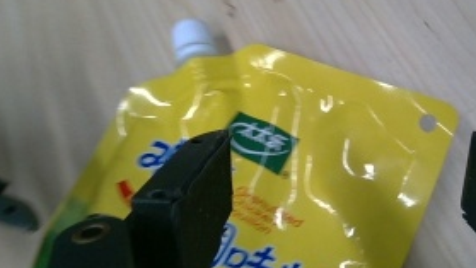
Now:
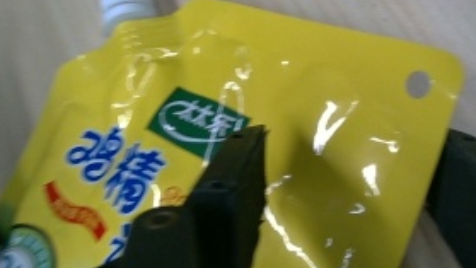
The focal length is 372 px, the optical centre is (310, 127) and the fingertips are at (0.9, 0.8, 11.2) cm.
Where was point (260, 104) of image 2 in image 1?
[307, 129]
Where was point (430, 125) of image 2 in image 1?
[435, 153]
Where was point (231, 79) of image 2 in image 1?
[283, 108]
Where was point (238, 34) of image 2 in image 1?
[287, 75]
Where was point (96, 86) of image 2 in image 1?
[165, 105]
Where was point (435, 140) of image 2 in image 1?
[437, 166]
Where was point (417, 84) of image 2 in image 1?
[426, 122]
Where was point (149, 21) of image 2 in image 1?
[213, 58]
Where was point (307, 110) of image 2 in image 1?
[344, 136]
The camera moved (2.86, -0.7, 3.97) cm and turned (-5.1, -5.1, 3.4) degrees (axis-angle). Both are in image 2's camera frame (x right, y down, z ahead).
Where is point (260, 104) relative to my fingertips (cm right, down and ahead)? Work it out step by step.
Same point in image 1: (307, 129)
Lens distortion: small
With the camera's turn undone = (307, 129) rotated by (5.1, 5.1, -3.4) degrees = (339, 95)
Shift in x = 339 - 260 = 79 px
Pixels from centre = 339 - 310 = 29 px
Depth = (focal length * move right - pixels from centre * move ahead) / shift = (372 * 2.86 - 29 * 3.97) / 79 = (1063.92 - 115.13) / 79 = 948.79 / 79 = 12.0 cm
Right of the camera = (x - centre x) * depth / focal length = (260 - 310) * 12.0 / 372 = -1.6 cm
Down from the camera = (y - centre y) * depth / focal length = (104 - 127) * 12.0 / 372 = -0.7 cm
Offset = (right, down, depth) - fingertips = (-1.6, -0.7, 12.0) - (0.9, 0.8, 11.2) = (-2.5, -1.5, 0.8) cm
If I closed now, would that point be between the fingertips? maybe
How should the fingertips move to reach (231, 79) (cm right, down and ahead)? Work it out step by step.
Same point in image 1: (283, 108)
Lens distortion: small
With the camera's turn undone = (283, 108) rotated by (5.1, 5.1, -3.4) degrees = (314, 75)
Shift in x = 314 - 231 = 83 px
Pixels from centre = 314 - 310 = 4 px
Depth = (focal length * move right - pixels from centre * move ahead) / shift = (372 * 2.86 - 4 * 3.97) / 83 = (1063.92 - 15.88) / 83 = 1048.04 / 83 = 12.6 cm
Right of the camera = (x - centre x) * depth / focal length = (231 - 310) * 12.6 / 372 = -2.7 cm
Down from the camera = (y - centre y) * depth / focal length = (79 - 127) * 12.6 / 372 = -1.6 cm
Offset = (right, down, depth) - fingertips = (-2.7, -1.6, 12.6) - (0.9, 0.8, 11.2) = (-3.6, -2.4, 1.4) cm
If I closed now, would that point be between the fingertips? no
